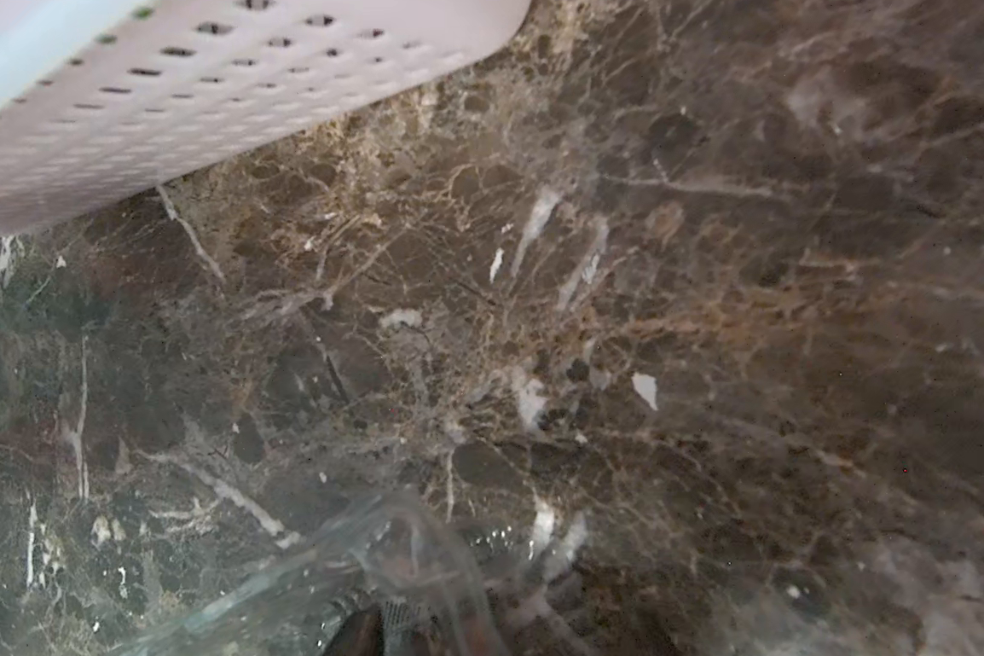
Prompt: Distance, please: fingertips to the white basket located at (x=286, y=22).
(A) 7.1 in (B) 4.1 in
Response: (B)

